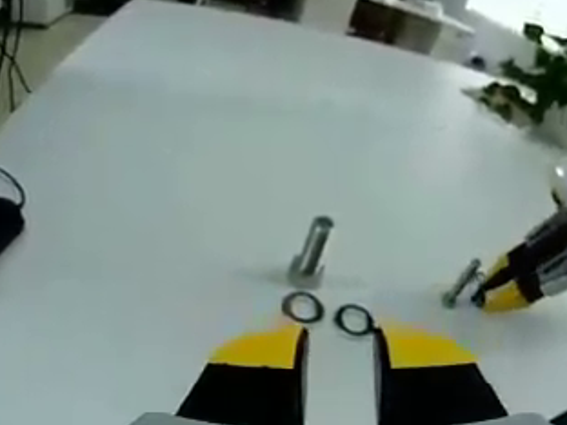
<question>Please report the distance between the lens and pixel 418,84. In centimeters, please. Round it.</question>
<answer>91 cm</answer>
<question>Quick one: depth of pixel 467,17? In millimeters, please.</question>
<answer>3746 mm</answer>
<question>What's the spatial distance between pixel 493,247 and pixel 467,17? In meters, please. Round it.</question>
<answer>4.47 m</answer>
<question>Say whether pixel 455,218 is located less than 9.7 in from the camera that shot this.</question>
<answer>nope</answer>
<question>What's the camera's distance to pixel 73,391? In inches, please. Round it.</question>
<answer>8 in</answer>
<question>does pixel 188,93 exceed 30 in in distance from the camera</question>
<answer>nope</answer>
